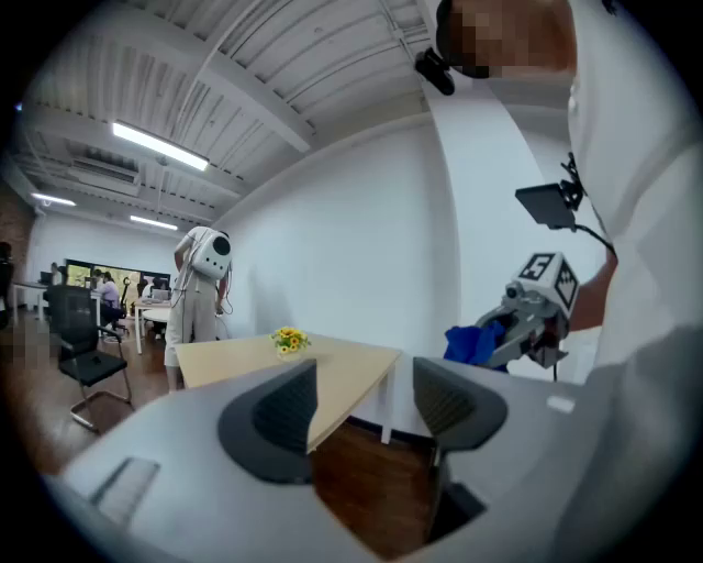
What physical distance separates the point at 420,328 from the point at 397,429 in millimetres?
784

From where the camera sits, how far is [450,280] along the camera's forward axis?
90.3cm

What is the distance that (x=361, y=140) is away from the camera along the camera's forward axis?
129.7cm

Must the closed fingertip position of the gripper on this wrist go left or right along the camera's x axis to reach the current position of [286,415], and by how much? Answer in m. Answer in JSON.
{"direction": "left", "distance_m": 0.039}

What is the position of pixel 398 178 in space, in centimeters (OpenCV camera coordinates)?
(32.7, -75.7, 110.3)

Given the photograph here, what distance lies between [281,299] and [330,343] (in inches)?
29.59

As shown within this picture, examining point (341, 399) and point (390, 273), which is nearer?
point (341, 399)

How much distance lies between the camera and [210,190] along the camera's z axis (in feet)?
7.778

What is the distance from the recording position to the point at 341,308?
4.100 feet

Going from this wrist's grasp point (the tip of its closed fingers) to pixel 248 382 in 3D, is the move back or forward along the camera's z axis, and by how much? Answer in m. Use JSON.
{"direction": "back", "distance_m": 0.053}

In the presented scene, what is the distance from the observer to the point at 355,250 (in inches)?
48.53

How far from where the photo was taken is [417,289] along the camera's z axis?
0.993 metres

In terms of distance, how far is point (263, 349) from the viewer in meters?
0.929

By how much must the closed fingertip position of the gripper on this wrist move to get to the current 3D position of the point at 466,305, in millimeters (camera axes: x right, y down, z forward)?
(480, 56, 530)

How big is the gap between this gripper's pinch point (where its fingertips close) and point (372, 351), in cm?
105.5

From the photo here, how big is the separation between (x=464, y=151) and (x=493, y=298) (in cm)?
77.6

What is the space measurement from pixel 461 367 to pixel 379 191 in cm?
132.5

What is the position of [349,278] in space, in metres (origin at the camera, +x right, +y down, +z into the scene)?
(-0.033, -0.010, 1.236)

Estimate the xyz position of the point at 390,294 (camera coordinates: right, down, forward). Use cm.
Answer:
(23.9, 9.3, 107.5)

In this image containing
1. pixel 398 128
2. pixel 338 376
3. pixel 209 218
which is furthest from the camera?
pixel 209 218

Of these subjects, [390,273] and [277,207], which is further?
[277,207]

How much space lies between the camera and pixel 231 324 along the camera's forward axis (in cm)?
225.8

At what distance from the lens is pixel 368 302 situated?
3.759 ft

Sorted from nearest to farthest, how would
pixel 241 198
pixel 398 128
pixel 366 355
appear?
pixel 366 355, pixel 398 128, pixel 241 198

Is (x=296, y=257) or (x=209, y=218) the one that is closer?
(x=296, y=257)

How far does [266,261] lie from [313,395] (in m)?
2.035

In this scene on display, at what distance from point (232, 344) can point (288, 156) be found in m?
2.181
